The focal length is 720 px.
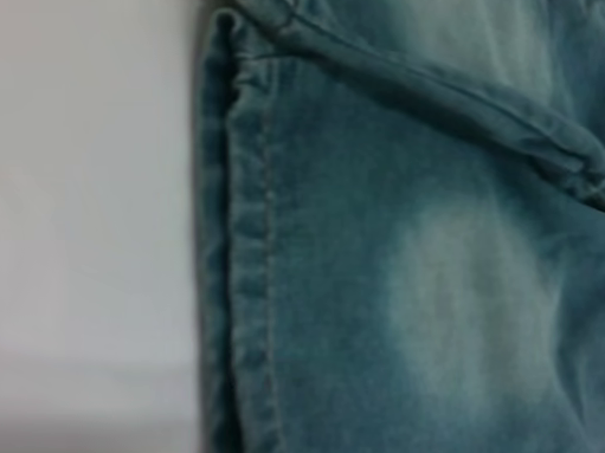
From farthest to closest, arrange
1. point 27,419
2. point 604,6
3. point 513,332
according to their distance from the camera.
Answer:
point 604,6
point 513,332
point 27,419

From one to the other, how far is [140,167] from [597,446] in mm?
322

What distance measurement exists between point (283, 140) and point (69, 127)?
2.71 inches

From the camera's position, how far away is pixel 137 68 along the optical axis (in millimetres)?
189

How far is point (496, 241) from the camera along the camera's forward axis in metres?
0.326

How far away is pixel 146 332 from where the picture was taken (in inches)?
7.10

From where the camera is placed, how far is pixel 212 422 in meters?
0.190

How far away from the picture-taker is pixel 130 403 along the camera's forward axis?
175 millimetres

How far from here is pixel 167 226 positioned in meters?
0.190

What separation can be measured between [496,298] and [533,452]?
0.244 ft

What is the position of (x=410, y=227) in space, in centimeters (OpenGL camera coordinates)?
(4.1, 0.0, -27.3)

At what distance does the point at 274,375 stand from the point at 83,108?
90 mm

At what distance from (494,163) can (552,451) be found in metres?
0.139

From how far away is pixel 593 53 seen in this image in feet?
1.455

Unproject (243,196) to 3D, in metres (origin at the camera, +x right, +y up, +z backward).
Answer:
(-0.017, 0.008, -0.202)

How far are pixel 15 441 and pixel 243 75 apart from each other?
0.361ft

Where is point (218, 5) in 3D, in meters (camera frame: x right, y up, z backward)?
(-0.025, 0.065, -0.212)

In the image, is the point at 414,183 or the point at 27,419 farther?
the point at 414,183

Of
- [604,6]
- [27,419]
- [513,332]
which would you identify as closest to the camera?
[27,419]

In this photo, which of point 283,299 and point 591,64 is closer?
point 283,299

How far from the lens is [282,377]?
0.209 m

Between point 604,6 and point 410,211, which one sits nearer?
point 410,211

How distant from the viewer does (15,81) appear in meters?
0.162
